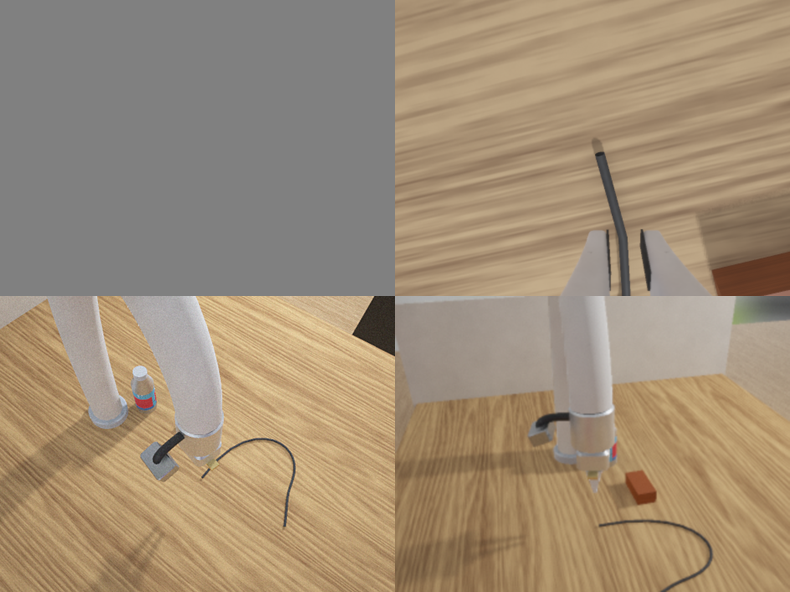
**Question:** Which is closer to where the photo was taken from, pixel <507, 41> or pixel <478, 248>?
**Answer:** Should be pixel <507, 41>.

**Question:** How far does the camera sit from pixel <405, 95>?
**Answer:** Around 19.7 centimetres.

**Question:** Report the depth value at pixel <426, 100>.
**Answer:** Roughly 19.8 centimetres.

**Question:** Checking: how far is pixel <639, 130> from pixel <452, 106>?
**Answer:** It's about 9.5 centimetres.

